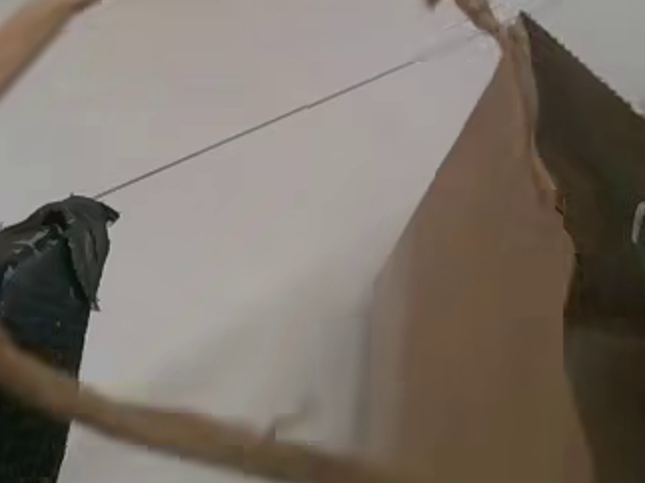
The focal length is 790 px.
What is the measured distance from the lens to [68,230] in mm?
90

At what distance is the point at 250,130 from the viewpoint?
344 mm

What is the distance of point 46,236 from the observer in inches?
3.41

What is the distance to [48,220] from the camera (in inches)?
3.61

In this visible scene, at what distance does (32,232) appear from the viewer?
0.287 feet

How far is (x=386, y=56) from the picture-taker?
395 mm

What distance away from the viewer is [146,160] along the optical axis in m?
0.32

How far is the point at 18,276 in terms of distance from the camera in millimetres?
76

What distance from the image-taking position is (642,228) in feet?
0.35
